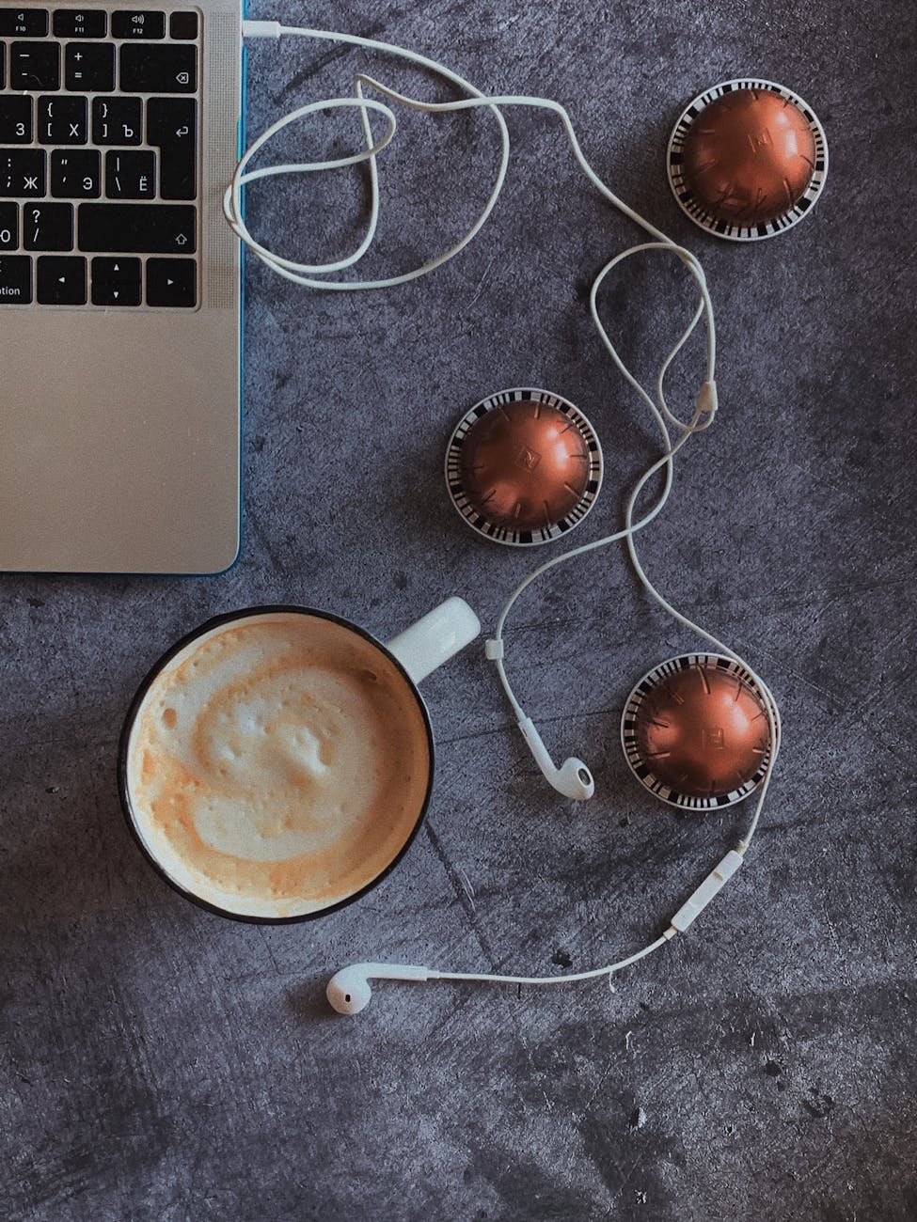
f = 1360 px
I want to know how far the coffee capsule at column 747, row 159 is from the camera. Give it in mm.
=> 503
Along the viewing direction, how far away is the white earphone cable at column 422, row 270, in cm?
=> 51.4
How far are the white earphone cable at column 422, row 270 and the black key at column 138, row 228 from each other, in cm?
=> 10.5
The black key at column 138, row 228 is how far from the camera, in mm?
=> 486
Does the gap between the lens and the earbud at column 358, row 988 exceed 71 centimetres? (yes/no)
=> no
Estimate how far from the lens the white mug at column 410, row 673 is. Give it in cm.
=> 47.1
